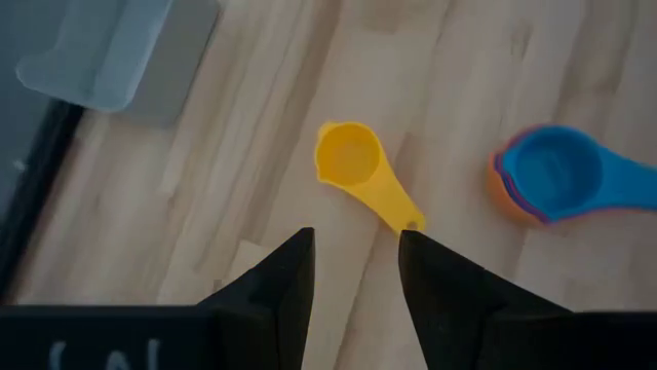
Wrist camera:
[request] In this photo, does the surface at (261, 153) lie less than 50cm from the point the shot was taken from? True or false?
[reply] True
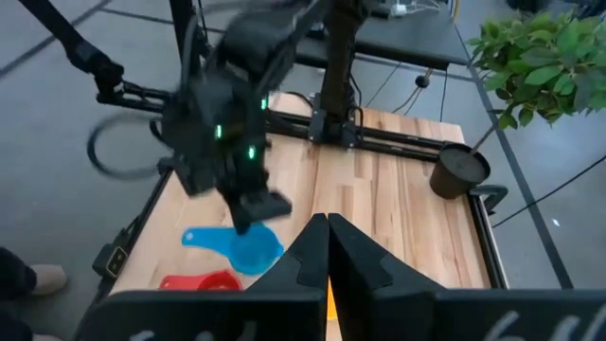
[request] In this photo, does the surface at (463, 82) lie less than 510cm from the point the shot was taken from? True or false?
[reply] True
